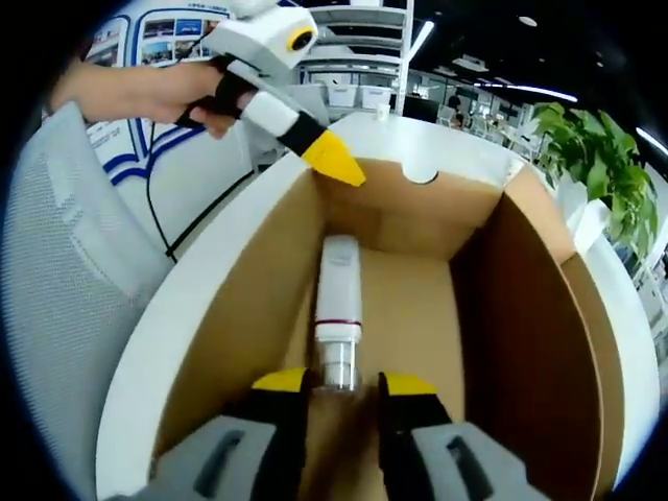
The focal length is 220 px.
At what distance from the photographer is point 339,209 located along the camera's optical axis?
0.18m

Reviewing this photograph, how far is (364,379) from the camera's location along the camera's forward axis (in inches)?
4.94

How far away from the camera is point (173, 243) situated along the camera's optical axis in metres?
1.25

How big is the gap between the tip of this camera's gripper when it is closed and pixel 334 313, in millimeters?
33

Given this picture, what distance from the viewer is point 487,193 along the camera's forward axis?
141 millimetres

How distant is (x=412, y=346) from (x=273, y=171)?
0.34 metres

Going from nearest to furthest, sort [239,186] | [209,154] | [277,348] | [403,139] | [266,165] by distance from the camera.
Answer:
[277,348], [403,139], [209,154], [239,186], [266,165]

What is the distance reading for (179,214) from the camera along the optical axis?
4.079ft

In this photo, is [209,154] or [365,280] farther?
[209,154]

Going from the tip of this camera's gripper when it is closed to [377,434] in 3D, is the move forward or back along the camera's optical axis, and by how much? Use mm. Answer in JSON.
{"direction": "back", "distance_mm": 28}

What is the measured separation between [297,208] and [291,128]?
52 millimetres

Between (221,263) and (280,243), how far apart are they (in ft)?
0.37

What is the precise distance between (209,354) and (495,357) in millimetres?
168

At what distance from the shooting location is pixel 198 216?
1454mm

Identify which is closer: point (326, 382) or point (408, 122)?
point (326, 382)

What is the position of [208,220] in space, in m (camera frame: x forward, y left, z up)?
(1.490, 1.078, 0.381)

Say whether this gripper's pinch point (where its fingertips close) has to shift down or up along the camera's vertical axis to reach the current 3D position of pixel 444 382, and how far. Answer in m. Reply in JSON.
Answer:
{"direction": "down", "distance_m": 0.020}

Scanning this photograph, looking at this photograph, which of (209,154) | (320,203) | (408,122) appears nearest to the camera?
(320,203)

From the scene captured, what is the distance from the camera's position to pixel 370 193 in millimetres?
163

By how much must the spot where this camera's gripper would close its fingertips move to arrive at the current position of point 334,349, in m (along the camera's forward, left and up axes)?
(-0.014, 0.016, 0.012)

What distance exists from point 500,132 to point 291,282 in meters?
5.85

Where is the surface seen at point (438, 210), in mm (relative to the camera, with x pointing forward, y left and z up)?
(161, -77, 47)

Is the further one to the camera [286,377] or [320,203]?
[320,203]

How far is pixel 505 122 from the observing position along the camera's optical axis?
322.8 cm

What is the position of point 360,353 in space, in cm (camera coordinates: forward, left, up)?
(13.8, -1.1, -5.6)

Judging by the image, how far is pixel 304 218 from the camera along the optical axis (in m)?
0.14

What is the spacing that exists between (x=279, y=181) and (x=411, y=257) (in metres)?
0.23
